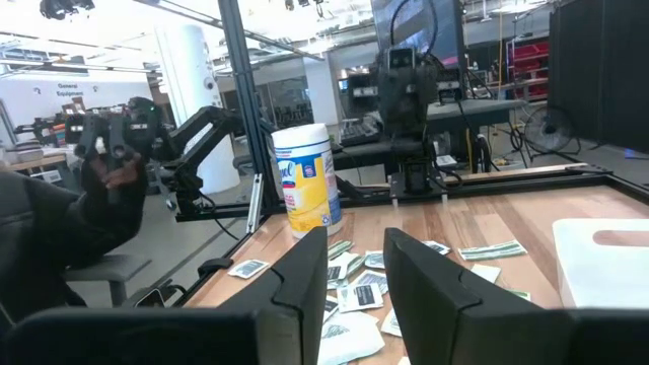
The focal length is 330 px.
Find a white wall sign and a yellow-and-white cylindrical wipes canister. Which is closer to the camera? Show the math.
White wall sign: pixel (67, 88), depth ≈ 403.2 cm
Yellow-and-white cylindrical wipes canister: pixel (307, 177), depth ≈ 57.6 cm
Comparison: 57.6 < 403.2
Closer to the camera: yellow-and-white cylindrical wipes canister
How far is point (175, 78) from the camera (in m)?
3.544
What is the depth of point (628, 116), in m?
3.197
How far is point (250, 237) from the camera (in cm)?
65.7
